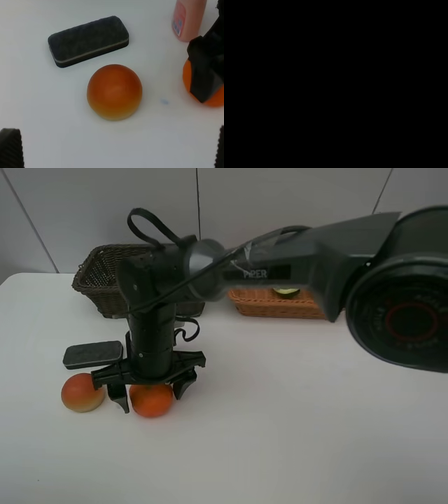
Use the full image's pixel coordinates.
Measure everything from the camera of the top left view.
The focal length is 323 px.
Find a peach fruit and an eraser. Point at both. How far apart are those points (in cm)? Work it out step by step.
Peach fruit: at (114, 91), depth ≈ 37.6 cm
Eraser: at (88, 40), depth ≈ 45.7 cm
Gap in the image plane ≈ 7.3 cm
Depth gap = 45.7 - 37.6 = 8.1 cm
Distance = √(gap in the image plane² + depth gap²) = √(7.3² + 8.1²) = 10.9 cm
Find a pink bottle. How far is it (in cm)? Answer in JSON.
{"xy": [190, 8], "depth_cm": 42.4}
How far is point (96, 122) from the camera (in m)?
0.399
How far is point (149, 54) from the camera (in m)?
0.467
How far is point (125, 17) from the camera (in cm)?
51.0
